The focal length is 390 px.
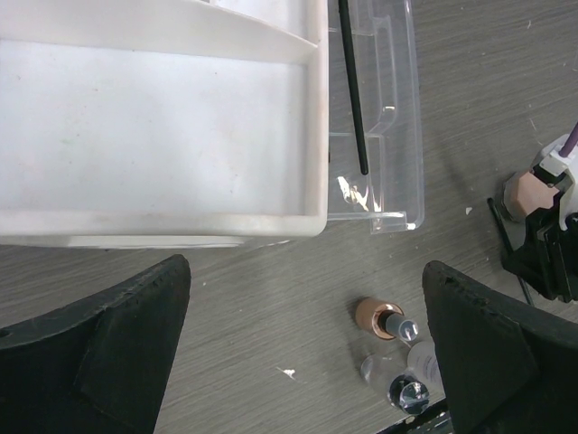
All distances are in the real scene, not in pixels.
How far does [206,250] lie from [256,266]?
0.054m

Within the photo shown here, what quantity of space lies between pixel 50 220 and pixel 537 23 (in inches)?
24.18

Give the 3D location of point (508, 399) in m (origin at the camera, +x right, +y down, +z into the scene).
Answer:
(0.048, 0.040, 0.082)

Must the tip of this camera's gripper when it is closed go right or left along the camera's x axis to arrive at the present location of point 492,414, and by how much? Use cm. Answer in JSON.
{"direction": "right", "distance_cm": 4.2}

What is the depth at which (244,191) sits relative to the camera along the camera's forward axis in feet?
0.690

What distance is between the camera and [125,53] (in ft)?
0.677

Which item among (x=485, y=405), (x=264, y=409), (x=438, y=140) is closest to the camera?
(x=485, y=405)

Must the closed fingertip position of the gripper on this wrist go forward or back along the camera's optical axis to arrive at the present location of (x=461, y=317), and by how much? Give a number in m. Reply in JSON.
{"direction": "back", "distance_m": 0.042}

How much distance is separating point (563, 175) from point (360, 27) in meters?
0.218

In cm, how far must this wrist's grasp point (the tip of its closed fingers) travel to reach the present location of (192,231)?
4.8

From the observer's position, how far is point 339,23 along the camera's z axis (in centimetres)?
29.8

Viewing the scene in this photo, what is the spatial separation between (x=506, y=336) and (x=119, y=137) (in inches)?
7.54

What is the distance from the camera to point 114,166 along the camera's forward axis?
0.201m

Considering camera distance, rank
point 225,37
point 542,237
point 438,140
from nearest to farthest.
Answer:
point 225,37 → point 542,237 → point 438,140

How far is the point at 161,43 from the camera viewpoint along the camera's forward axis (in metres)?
0.202

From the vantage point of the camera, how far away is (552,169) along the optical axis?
330 millimetres

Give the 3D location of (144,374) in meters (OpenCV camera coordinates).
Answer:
(-0.040, 0.044, 0.110)

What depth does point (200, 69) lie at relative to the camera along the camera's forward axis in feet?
0.698

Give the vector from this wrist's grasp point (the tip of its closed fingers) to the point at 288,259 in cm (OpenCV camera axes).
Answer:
(-0.6, 2.7, 26.9)

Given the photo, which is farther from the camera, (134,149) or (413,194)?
(413,194)

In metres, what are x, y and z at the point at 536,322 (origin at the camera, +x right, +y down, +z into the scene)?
(0.054, 0.023, 0.082)

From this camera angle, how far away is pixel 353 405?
41.5 cm

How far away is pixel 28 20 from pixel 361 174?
0.702 feet

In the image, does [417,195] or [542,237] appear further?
[542,237]

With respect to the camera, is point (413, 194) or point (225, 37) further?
point (413, 194)

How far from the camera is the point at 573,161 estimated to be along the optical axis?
324 millimetres

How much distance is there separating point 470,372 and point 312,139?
5.38 inches
